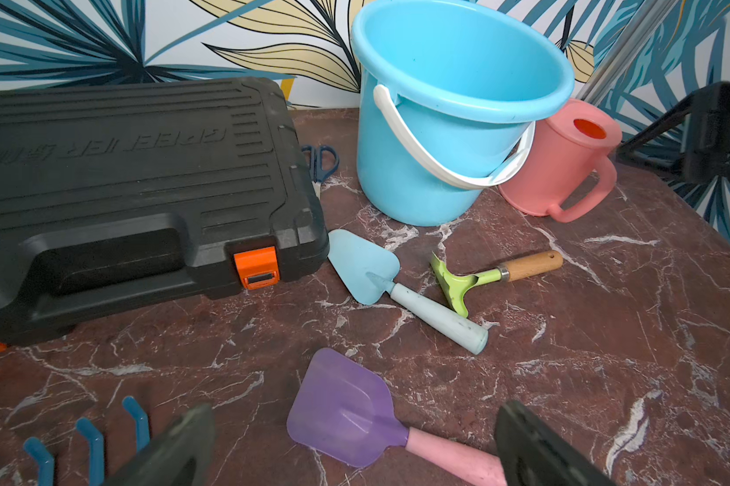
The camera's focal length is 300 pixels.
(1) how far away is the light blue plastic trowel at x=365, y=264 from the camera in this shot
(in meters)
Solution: It's roughly 0.349 meters from the lens.
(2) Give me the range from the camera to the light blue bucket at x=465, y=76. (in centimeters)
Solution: Approximately 38.5 centimeters.
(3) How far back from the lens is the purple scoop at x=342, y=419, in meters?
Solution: I'd say 0.258 meters.
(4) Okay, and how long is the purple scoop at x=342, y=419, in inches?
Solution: 4.0 inches.
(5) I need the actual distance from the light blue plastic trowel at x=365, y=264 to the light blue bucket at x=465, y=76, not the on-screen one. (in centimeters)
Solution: Just about 26.6 centimeters.
